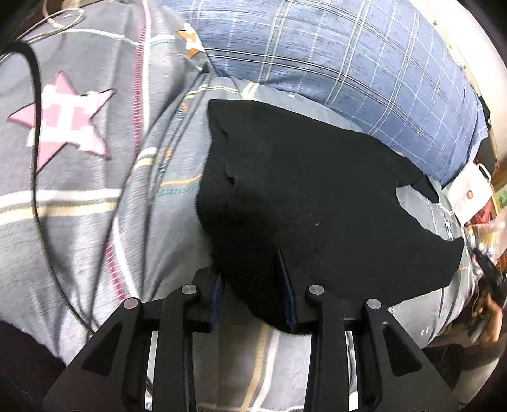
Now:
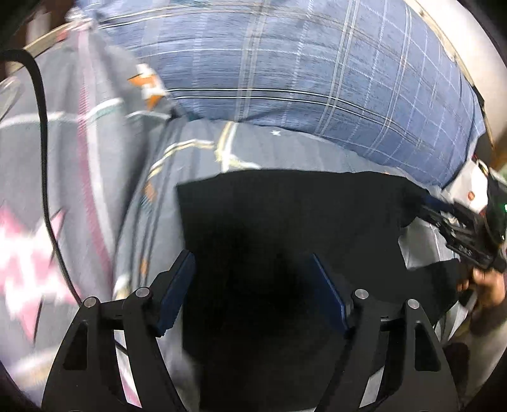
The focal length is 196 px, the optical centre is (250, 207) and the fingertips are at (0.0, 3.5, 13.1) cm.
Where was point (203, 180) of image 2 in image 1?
[231, 101]
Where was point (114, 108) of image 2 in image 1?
[168, 41]
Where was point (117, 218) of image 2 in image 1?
[156, 110]
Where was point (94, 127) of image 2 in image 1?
[150, 50]
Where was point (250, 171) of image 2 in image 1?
[266, 104]
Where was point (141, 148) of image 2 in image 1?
[181, 78]
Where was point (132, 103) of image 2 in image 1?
[177, 47]
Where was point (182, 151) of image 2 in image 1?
[212, 91]
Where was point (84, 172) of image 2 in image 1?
[136, 75]
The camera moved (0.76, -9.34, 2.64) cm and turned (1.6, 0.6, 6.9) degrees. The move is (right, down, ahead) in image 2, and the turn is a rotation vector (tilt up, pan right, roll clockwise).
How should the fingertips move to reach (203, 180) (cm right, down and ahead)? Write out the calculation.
Same point in image 1: (231, 101)
Lens distortion: too large to triangulate
Estimated depth: about 20.2 cm
Right of the camera: about -5.0 cm
Down from the camera: about -2.8 cm
Offset = (right, down, depth) - fingertips = (-5.0, -2.8, 20.2) - (0.0, 3.5, 13.1) = (-5.0, -6.3, 7.1) cm
Would the fingertips close on that exact spot? no
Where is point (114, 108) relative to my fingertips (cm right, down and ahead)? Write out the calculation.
Same point in image 1: (168, 41)
Lens distortion: too large to triangulate
Estimated depth: about 14.4 cm
Right of the camera: about -13.9 cm
Down from the camera: about -10.0 cm
Offset = (right, down, depth) - fingertips = (-13.9, -10.0, 14.4) - (0.0, 3.5, 13.1) = (-13.9, -13.5, 1.3) cm
Would the fingertips close on that exact spot? no
